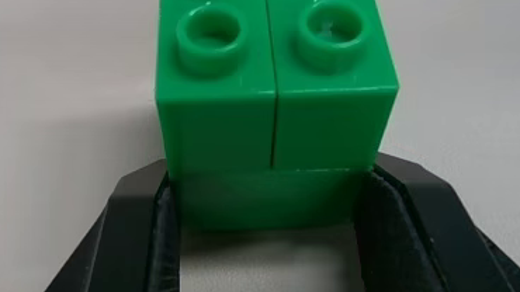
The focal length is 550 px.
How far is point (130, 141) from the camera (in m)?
0.11
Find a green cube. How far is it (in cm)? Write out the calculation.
Pixel: (217, 93)
Endpoints: (158, 59), (270, 47)
Span in pixels = sqrt((270 - 158)^2 + (59 - 47)^2) = 113 px
Real span: about 1.6 cm
Depth = focal length * real span / span in pixels = 550 * 1.6 / 113 = 7.8 cm
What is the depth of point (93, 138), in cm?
10.9
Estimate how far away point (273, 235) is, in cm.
9.4
